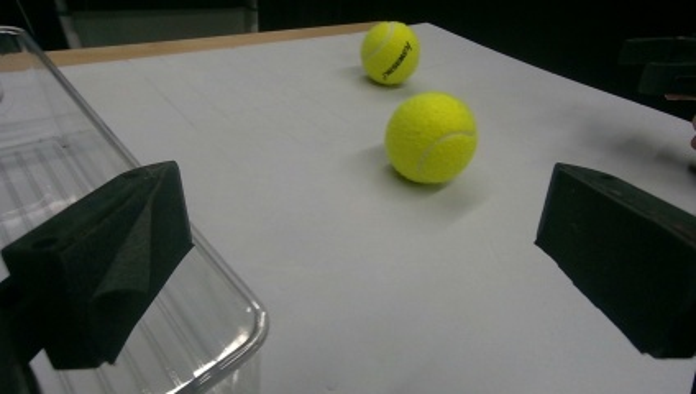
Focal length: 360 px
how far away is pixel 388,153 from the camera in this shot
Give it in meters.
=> Pixel 388,153 sits about 0.260 meters away.
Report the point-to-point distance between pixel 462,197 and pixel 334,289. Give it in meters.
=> I'd say 0.131 meters.
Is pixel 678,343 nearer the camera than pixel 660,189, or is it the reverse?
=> Pixel 678,343 is closer.
